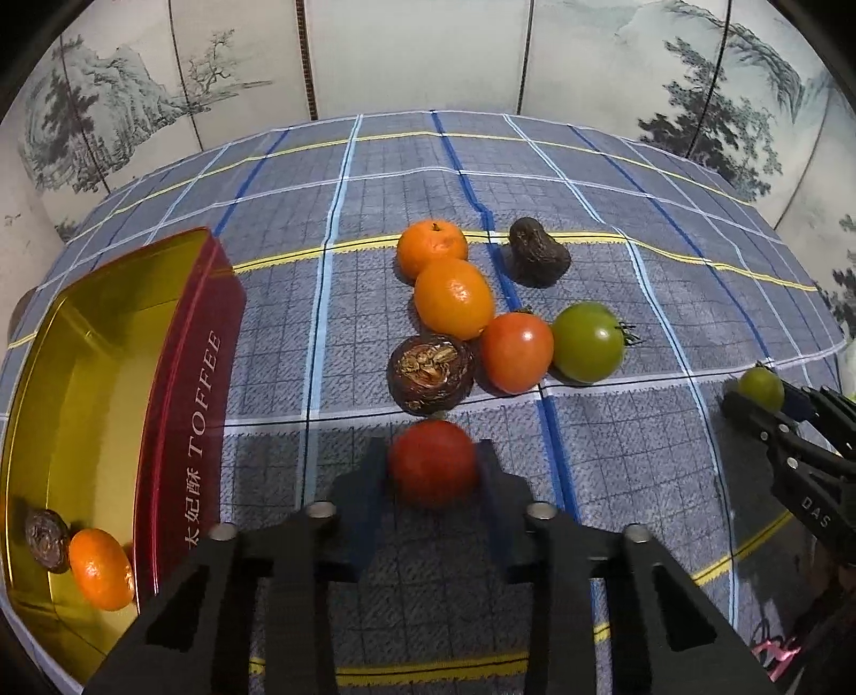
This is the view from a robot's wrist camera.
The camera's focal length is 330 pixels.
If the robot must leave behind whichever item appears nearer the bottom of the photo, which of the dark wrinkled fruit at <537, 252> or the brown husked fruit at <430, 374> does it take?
the dark wrinkled fruit
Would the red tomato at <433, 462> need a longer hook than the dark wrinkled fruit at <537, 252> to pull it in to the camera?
no
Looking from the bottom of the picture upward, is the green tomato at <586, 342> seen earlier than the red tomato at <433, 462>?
no
